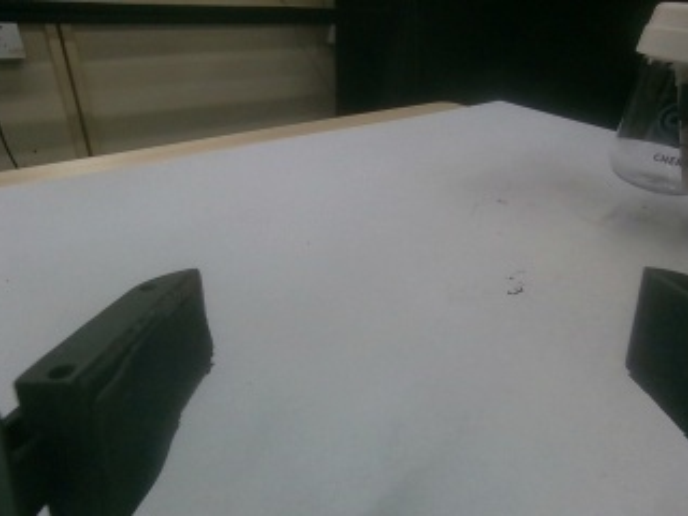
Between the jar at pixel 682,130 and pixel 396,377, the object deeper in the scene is the jar at pixel 682,130.
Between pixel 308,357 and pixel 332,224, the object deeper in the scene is pixel 332,224.
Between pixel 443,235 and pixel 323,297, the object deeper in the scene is pixel 443,235.
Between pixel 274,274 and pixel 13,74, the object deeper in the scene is pixel 13,74.
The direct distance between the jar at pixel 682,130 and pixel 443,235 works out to 0.165 meters.
